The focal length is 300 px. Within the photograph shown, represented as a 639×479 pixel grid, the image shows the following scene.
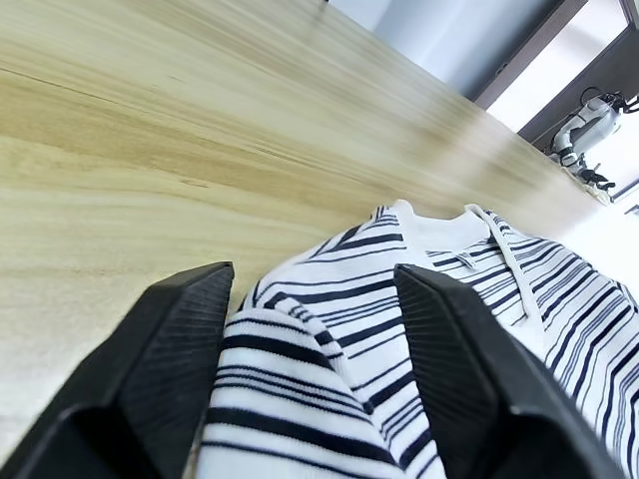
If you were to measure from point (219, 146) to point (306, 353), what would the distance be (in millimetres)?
118

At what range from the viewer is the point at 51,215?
0.096 metres

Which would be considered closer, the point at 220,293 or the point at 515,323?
the point at 220,293

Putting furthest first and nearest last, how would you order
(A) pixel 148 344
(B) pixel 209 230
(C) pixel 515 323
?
1. (C) pixel 515 323
2. (B) pixel 209 230
3. (A) pixel 148 344

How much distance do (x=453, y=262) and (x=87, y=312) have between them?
186 millimetres

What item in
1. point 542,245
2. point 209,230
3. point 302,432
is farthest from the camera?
point 542,245

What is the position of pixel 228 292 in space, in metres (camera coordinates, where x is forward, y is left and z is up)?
(0.095, 0.029, -0.011)

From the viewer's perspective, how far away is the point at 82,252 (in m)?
0.094

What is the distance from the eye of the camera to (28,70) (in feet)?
0.405

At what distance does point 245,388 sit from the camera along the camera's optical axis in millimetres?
82

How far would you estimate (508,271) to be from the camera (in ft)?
0.700

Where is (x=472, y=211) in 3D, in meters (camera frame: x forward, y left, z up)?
(0.250, -0.125, 0.038)

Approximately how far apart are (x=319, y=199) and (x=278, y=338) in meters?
0.101

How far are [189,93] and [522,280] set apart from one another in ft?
0.807

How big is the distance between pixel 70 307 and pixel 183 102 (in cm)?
12.6

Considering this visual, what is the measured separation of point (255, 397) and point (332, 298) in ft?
0.157

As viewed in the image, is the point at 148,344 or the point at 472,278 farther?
the point at 472,278

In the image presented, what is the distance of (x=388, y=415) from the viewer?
102 mm

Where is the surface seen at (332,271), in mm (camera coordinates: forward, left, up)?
(132, -5, -7)

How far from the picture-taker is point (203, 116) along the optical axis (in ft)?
0.543

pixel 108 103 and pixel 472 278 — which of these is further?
pixel 472 278

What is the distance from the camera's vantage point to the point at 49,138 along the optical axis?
11.2 cm

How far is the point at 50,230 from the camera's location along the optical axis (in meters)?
0.093
